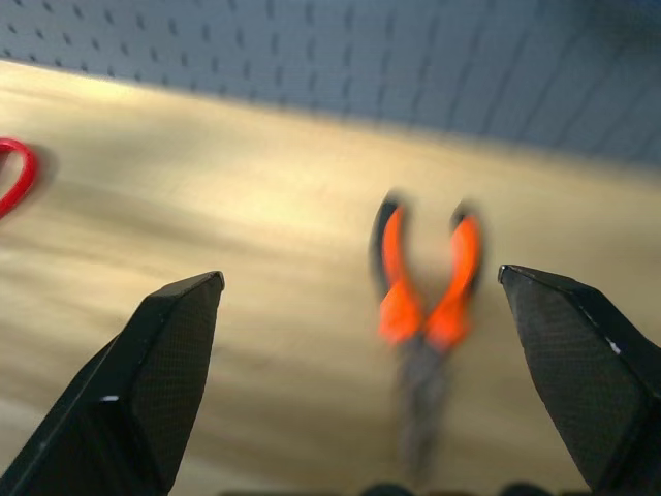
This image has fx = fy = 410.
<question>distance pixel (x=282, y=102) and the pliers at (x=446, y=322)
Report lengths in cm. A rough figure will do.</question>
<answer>19</answer>
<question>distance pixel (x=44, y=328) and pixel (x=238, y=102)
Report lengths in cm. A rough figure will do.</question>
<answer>20</answer>
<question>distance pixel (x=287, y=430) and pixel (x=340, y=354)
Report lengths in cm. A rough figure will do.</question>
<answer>4</answer>
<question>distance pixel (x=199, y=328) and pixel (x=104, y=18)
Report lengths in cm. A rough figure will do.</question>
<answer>28</answer>
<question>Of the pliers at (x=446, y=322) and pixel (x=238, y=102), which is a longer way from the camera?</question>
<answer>pixel (x=238, y=102)</answer>
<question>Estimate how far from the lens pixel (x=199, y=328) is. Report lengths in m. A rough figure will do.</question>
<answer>0.09</answer>
